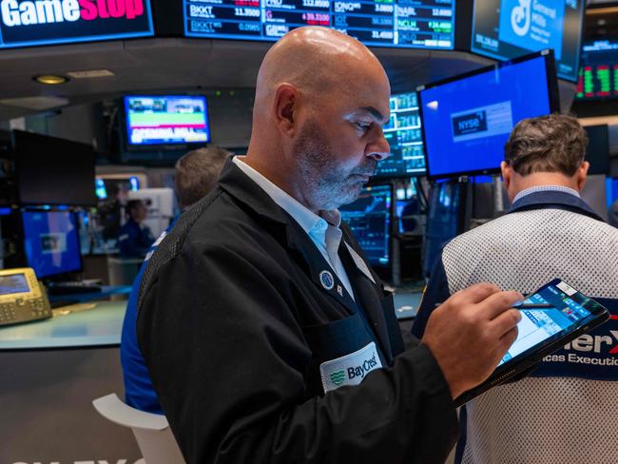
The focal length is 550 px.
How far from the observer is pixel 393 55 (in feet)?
9.60

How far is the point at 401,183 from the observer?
11.5ft

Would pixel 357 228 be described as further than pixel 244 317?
Yes

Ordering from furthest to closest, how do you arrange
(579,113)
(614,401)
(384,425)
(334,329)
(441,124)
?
1. (579,113)
2. (441,124)
3. (614,401)
4. (334,329)
5. (384,425)

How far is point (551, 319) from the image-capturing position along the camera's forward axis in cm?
95

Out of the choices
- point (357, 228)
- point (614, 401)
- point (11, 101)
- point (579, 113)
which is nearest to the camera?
point (614, 401)

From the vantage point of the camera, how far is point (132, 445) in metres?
2.30

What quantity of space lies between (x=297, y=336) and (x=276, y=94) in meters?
0.39

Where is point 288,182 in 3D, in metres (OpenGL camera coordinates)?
(-0.03, 0.08, -0.92)

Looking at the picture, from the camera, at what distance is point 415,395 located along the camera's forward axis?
662mm

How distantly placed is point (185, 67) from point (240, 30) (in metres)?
0.45

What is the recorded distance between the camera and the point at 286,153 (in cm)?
89

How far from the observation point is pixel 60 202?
3.38m

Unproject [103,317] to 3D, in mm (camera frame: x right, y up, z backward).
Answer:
(-1058, -438, -2809)

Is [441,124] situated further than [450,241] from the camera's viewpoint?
Yes

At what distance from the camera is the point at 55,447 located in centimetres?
233

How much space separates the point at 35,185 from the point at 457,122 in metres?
2.39

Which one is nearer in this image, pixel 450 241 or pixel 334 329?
pixel 334 329

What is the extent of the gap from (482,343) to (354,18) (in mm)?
2499

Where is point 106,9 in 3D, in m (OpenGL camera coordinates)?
(-0.93, 1.02, -2.51)

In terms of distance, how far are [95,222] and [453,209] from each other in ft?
23.0

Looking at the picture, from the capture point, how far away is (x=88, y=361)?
2283 millimetres

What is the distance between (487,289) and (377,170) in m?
2.54
